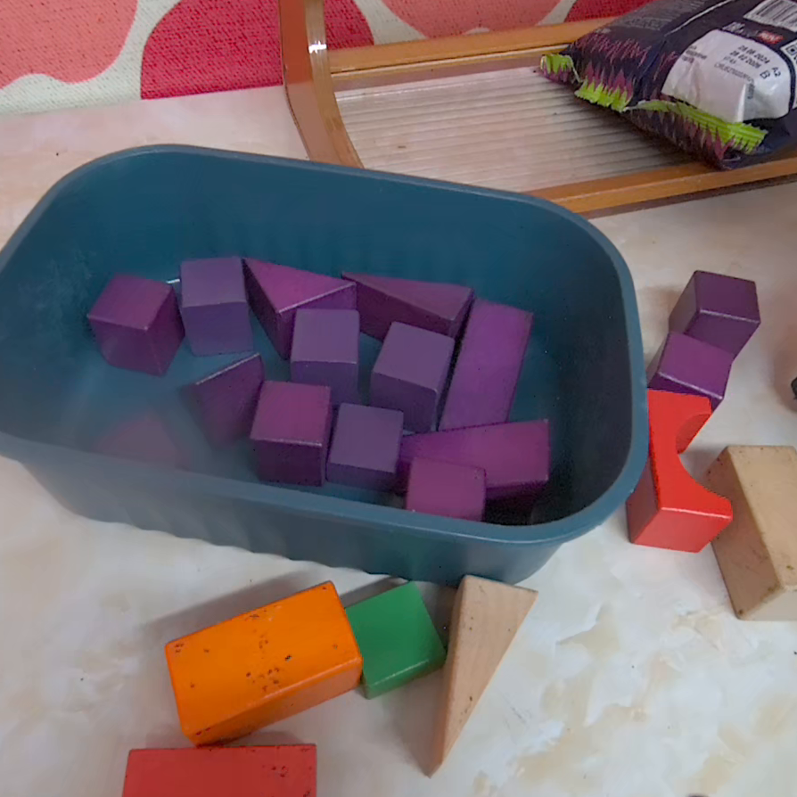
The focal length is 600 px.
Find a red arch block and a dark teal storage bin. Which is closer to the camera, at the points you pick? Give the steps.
Red arch block: at (674, 516), depth ≈ 23.1 cm
Dark teal storage bin: at (152, 208), depth ≈ 27.7 cm
Depths: 23.1 < 27.7
Answer: red arch block
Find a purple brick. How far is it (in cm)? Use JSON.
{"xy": [134, 316], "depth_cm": 26.5}
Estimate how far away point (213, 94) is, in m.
0.422
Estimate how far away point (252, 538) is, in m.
0.222
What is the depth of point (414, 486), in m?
0.225
